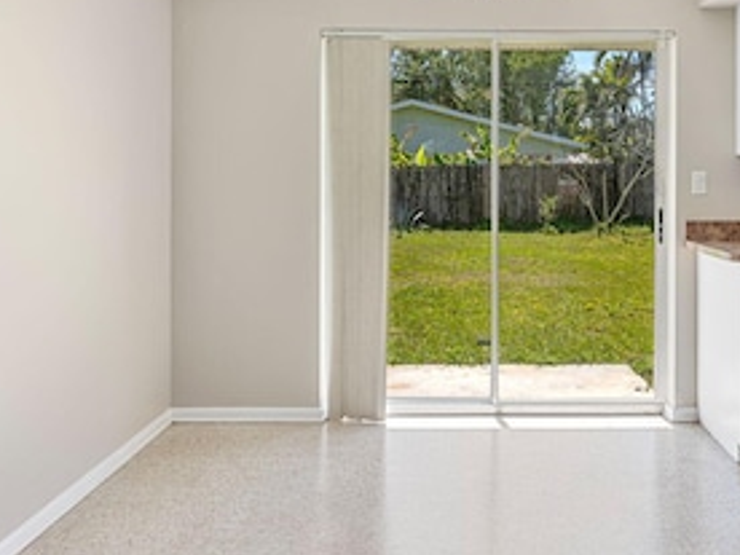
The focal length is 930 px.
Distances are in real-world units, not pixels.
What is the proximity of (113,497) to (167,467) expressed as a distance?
389 millimetres

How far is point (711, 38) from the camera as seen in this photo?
4573 millimetres

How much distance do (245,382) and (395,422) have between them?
31.6 inches

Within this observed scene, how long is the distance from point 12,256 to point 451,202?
2.37 m

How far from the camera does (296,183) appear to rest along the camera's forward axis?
487 centimetres

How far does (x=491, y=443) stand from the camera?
449 centimetres

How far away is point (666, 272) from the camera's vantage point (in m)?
4.82

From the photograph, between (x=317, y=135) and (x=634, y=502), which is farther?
(x=317, y=135)

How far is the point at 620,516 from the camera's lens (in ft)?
11.4

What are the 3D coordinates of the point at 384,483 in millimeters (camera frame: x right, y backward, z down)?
(74, -3944, 837)

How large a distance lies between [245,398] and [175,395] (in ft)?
1.16

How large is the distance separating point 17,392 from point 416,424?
2.11 meters

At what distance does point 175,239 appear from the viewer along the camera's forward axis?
4.94 meters

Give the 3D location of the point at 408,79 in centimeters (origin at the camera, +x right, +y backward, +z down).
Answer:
(21, -490, -106)

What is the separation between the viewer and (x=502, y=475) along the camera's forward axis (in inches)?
158

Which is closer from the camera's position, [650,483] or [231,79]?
[650,483]

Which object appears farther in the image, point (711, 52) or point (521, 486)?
point (711, 52)

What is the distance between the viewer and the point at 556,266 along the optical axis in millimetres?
4944

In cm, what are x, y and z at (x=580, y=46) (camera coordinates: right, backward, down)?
(111, -475, -121)

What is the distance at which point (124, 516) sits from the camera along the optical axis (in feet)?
12.1

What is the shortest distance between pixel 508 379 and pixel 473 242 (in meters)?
0.77
